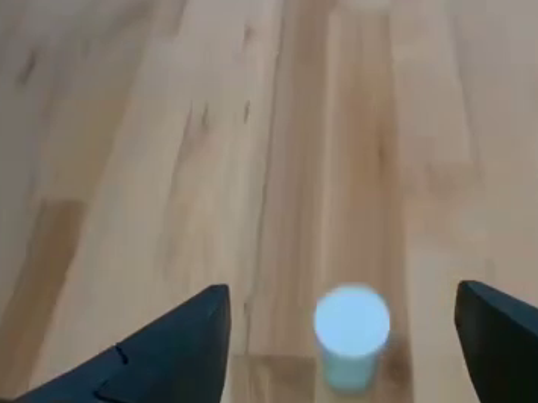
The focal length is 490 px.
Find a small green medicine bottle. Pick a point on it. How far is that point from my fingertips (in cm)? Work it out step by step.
Where the fingertips would meet: pixel (343, 305), depth ≈ 11.0 cm
Small green medicine bottle: pixel (352, 340), depth ≈ 16.5 cm
Forward = object depth - fingertip depth = 16.5 - 11.0 = 5.5 cm
Right of the fingertips ≈ 0.8 cm
Down from the fingertips ≈ 2.1 cm
Total distance = √(forward² + right² + down²) = √(5.5² + 0.8² + 2.1²) = 5.9 cm
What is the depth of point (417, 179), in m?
0.276
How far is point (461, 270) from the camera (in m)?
0.245
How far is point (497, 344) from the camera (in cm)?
8.7
